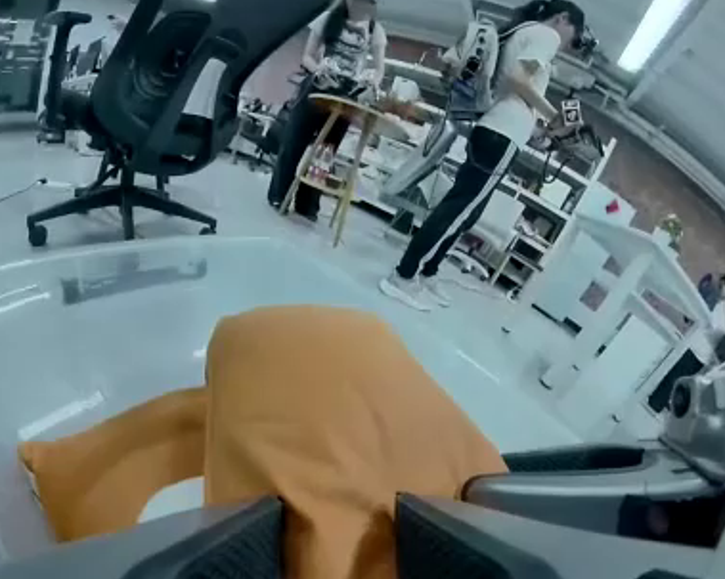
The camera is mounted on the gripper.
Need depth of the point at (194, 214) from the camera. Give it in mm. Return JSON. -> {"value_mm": 964}
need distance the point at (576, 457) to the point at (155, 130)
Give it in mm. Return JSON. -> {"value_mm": 921}
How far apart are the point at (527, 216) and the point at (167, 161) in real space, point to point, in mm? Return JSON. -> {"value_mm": 3289}
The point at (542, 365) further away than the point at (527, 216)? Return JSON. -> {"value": false}
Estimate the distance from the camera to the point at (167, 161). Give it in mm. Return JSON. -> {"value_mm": 694}
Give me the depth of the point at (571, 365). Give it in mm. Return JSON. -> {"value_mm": 1206}
